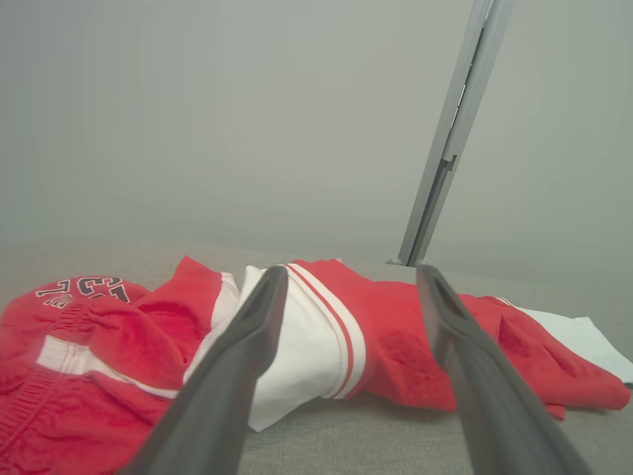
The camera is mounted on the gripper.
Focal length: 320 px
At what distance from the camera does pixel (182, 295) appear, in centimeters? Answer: 24.6cm
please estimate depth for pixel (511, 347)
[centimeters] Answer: 26.3cm
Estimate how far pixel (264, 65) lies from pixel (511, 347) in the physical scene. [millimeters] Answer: 571mm
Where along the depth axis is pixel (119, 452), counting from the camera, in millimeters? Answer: 163mm
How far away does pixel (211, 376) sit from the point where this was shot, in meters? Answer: 0.068m
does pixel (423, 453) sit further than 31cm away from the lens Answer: no
